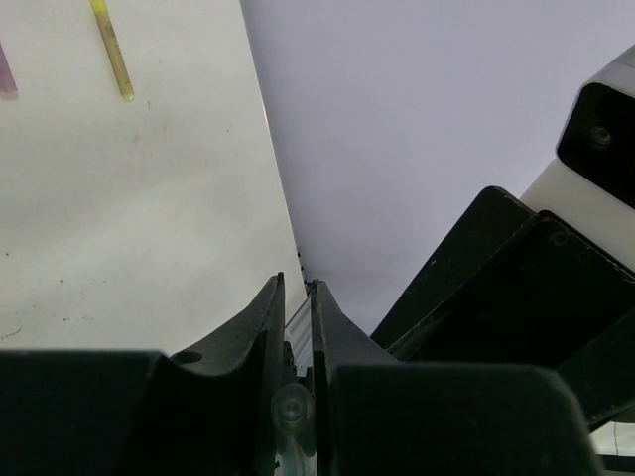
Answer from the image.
Depth reading at pixel (611, 390) (centimeters)? No need to be exact. Return JSON.
Answer: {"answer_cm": 12}
50 centimeters — is pixel (339, 260) closer than that to the camera? Return JSON.
Answer: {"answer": false}
What depth would a depth sensor at the camera report for pixel (365, 378) (centimeters)? No need to be exact. Return JSON.
Answer: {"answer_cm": 3}
How far is pixel (485, 388) from where the picture was taken (centimeters)? No need to be exact. Return JSON.
Answer: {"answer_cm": 3}
Judging from the image, how far is pixel (365, 378) from pixel (455, 94) (centimeters)? No need to be exact. Return JSON.
Answer: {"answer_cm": 67}
Q: distance between pixel (255, 252) and pixel (296, 147) (centimeters)? No need to be exact. Return JSON.
Answer: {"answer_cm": 24}
I need to know which of pixel (296, 147) and pixel (455, 94) is farther from the camera. Return JSON.
Answer: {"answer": "pixel (296, 147)"}
